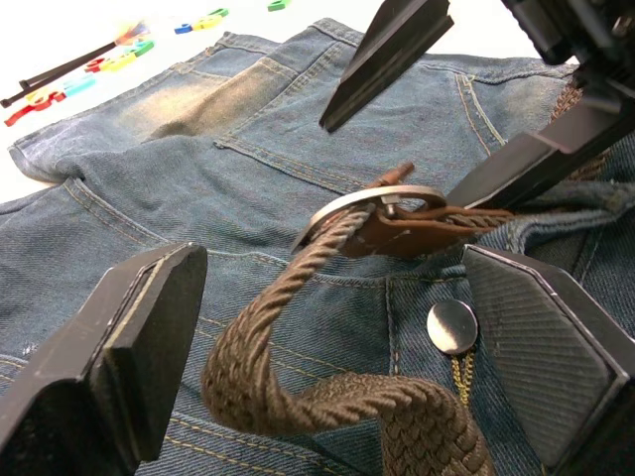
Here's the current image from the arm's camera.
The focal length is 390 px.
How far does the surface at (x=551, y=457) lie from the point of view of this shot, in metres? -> I'd estimate 0.068 m.
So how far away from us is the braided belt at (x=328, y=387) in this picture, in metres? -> The camera is 0.091 m from the braided belt at (x=328, y=387).
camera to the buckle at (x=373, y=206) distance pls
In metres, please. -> Somewhere near 0.111 m.
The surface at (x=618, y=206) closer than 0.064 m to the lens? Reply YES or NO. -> NO
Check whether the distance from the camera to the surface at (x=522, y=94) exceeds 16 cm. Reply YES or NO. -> YES
